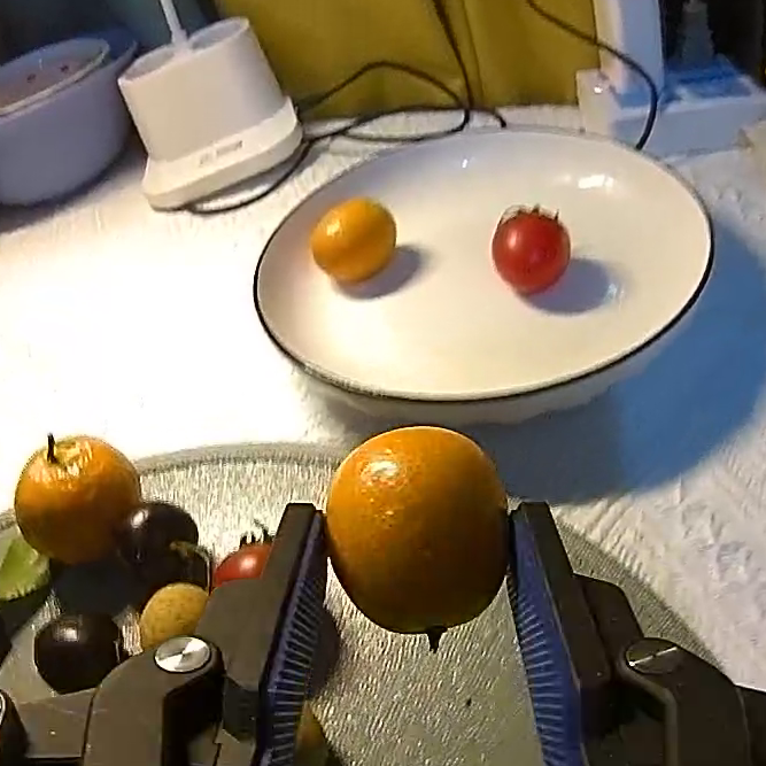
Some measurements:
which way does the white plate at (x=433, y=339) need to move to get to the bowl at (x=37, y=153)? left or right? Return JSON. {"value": "left"}
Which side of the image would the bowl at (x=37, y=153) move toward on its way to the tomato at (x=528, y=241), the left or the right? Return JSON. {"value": "right"}
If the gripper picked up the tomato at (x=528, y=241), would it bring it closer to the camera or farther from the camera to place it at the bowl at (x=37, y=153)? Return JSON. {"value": "farther"}
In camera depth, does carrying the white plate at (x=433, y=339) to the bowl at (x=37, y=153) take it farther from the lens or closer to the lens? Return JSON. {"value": "farther"}
